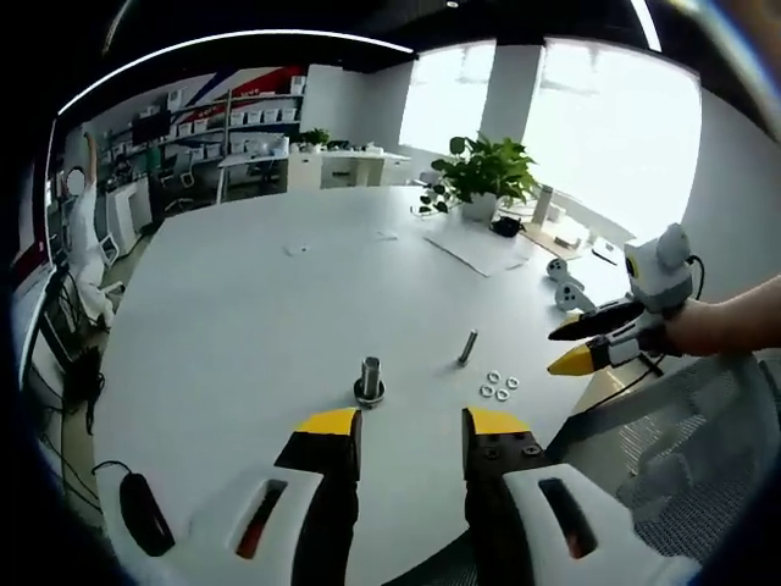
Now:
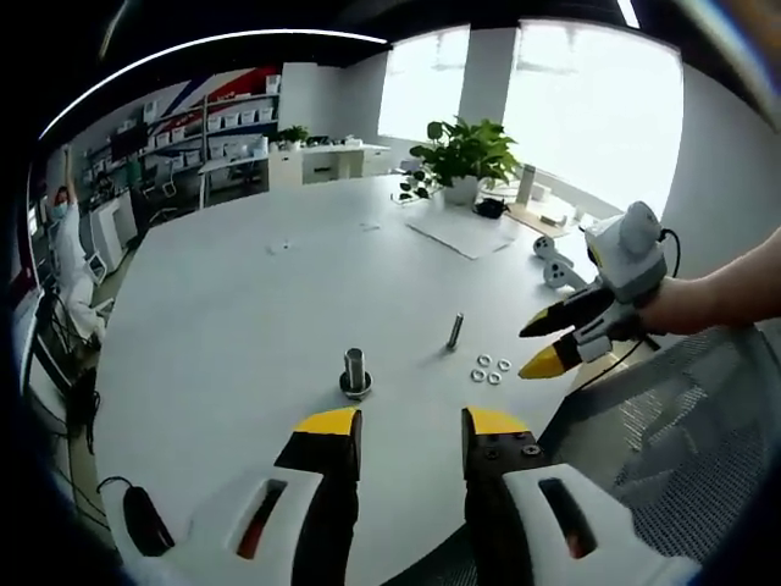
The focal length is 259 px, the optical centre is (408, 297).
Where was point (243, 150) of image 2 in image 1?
[263, 148]
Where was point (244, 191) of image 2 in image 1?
[262, 189]
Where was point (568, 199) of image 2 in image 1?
[582, 221]
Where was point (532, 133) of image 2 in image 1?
[552, 151]
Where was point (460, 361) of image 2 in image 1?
[470, 376]
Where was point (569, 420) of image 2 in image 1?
[568, 440]
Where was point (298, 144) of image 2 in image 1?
[319, 147]
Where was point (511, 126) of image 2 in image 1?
[531, 144]
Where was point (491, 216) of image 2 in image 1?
[506, 235]
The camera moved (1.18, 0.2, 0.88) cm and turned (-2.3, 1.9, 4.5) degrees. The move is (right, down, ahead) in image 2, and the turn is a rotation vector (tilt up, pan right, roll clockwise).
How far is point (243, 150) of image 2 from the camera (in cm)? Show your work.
Match in image 1: (263, 148)
Lens distortion: too large to triangulate
Depth ≈ 226.1 cm
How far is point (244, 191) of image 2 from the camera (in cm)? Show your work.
Match in image 1: (262, 189)
Lens distortion: too large to triangulate
Depth ≈ 334.9 cm
